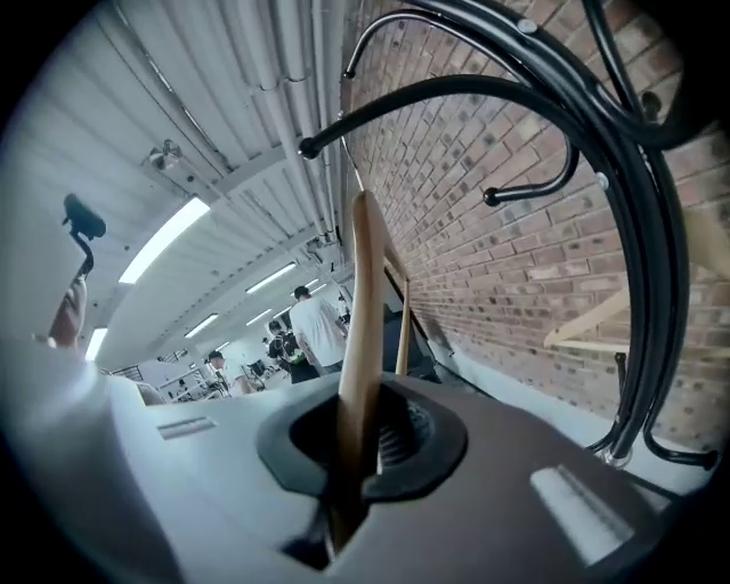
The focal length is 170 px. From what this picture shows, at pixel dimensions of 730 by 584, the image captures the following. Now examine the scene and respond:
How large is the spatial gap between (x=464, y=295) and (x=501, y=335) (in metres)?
0.298

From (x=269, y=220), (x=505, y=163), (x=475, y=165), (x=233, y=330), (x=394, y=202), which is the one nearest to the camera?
(x=505, y=163)

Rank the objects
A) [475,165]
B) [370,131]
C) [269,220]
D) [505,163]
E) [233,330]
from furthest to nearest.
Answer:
[233,330] > [269,220] > [370,131] > [475,165] > [505,163]

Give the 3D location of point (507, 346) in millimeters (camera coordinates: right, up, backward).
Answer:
(738, -302, -774)

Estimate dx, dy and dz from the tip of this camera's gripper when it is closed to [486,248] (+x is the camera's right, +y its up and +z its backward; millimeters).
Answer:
(476, 226, -511)

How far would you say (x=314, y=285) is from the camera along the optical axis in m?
4.170

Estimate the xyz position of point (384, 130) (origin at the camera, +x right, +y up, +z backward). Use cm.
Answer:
(7.0, 79.4, -67.7)

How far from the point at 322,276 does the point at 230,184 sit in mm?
3161

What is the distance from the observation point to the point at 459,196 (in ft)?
1.942

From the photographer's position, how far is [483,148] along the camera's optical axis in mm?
387

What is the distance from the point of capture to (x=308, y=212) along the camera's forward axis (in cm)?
245.9

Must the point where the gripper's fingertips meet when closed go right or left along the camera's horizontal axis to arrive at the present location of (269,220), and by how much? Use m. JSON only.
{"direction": "left", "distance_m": 1.355}

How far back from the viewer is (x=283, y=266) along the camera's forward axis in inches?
123.48

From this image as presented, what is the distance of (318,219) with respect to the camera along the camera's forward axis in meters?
2.100

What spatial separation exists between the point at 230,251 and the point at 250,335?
271.7cm

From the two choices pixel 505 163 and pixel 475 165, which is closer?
pixel 505 163

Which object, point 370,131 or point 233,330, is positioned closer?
point 370,131

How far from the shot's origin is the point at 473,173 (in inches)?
18.69

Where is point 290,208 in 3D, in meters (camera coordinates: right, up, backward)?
(-1.089, 1.117, -2.093)

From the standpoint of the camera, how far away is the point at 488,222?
0.544 m

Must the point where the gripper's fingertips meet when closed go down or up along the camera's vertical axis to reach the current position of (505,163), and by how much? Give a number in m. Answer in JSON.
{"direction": "up", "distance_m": 0.422}

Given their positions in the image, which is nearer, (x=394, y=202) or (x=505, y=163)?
(x=505, y=163)

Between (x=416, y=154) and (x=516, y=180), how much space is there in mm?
443

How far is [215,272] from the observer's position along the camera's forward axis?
2.169 metres

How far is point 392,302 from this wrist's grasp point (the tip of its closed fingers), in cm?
180.3

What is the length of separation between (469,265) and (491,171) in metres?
0.441

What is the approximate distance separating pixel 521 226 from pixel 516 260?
137 millimetres
